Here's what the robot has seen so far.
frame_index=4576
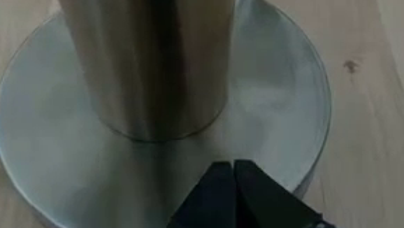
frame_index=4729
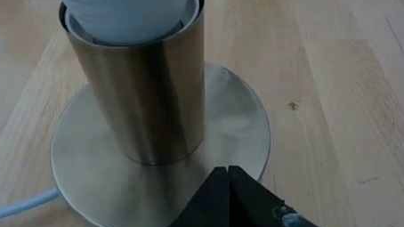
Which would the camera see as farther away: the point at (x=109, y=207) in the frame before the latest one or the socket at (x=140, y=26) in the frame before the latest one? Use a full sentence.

Comparing the point at (x=109, y=207) in the frame before the latest one with the socket at (x=140, y=26) in the frame before the latest one, the object at greater depth is the point at (x=109, y=207) in the frame before the latest one.

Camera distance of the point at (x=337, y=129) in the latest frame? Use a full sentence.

Seen from the camera, the point at (x=337, y=129) in the latest frame lies at a depth of 0.150 m.

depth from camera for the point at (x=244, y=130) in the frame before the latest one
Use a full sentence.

The point at (x=244, y=130) in the frame before the latest one appears at a camera distance of 0.130 m.

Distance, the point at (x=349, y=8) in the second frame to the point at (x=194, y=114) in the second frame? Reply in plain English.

Straight-line distance, the point at (x=349, y=8) in the second frame to the point at (x=194, y=114) in the second frame: 0.173 m.

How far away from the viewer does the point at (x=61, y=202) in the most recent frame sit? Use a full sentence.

The range from the camera to the point at (x=61, y=202) in the most recent frame is 0.125 m.

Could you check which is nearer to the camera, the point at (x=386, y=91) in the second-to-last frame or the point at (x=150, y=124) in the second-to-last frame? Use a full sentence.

Looking at the point at (x=386, y=91) in the second-to-last frame and the point at (x=150, y=124) in the second-to-last frame, what sits nearer the lens is the point at (x=150, y=124) in the second-to-last frame.

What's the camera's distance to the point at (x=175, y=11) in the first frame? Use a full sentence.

Seen from the camera, the point at (x=175, y=11) in the first frame lies at a depth of 0.091 m.

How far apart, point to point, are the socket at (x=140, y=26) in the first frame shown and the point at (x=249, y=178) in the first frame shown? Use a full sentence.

The 3D distance between the socket at (x=140, y=26) in the first frame shown and the point at (x=249, y=178) in the first frame shown comes to 0.038 m.

